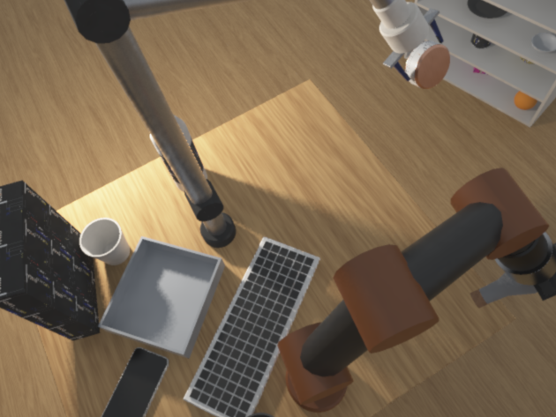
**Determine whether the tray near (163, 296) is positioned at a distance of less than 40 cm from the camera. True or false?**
False

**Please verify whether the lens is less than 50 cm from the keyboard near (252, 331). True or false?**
False

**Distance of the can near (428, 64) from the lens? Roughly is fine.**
89 cm

